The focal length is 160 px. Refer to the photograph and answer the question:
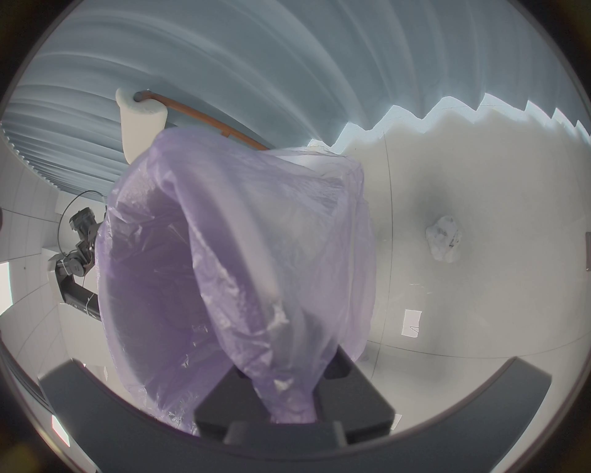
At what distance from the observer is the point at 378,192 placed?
0.475 m

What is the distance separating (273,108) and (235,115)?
0.489 feet

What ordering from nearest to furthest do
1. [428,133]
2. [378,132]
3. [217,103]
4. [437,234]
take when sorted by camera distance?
[437,234] < [428,133] < [217,103] < [378,132]

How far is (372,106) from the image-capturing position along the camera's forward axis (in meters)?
0.402

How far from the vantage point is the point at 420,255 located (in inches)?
14.32

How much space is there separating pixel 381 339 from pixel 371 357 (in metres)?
0.073

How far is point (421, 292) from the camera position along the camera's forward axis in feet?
1.129

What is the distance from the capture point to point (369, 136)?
517 millimetres

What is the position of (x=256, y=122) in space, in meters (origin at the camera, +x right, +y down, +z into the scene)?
(-0.149, -0.441, 0.534)

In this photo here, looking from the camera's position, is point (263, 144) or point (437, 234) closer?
point (437, 234)

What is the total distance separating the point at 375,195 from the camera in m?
0.480

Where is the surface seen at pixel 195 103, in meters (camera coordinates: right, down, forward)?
(-0.347, -0.463, 0.400)

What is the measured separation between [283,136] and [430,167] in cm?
57.0

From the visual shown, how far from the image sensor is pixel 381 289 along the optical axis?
42.3 centimetres

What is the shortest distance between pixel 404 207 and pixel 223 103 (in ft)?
2.260

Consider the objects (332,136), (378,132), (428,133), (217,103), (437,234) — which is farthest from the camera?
(332,136)

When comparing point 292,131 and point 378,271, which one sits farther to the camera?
point 292,131

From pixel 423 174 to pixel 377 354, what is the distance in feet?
1.819

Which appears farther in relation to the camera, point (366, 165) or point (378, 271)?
point (366, 165)

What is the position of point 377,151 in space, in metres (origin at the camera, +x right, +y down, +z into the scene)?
(0.294, -0.300, 0.489)

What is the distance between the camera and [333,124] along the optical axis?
532 mm

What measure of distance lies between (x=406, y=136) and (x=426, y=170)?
0.149m

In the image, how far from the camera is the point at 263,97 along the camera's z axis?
1.564ft
